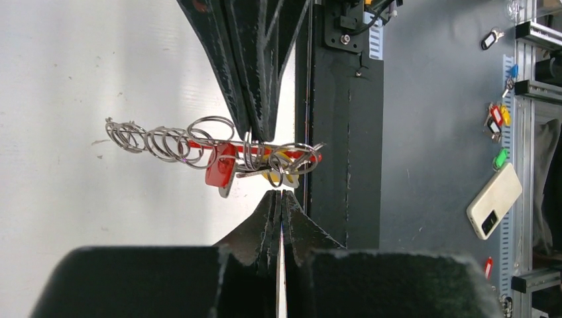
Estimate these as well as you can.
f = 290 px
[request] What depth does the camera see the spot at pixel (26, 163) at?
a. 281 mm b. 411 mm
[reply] a
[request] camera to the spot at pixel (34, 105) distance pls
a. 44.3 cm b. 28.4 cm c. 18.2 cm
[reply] b
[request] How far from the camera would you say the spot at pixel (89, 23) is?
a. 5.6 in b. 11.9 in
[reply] b
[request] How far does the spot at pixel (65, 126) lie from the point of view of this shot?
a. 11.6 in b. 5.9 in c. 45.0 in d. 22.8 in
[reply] a
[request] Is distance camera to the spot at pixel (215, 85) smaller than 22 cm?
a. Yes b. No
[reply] b
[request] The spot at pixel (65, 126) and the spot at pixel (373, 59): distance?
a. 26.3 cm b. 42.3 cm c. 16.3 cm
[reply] b
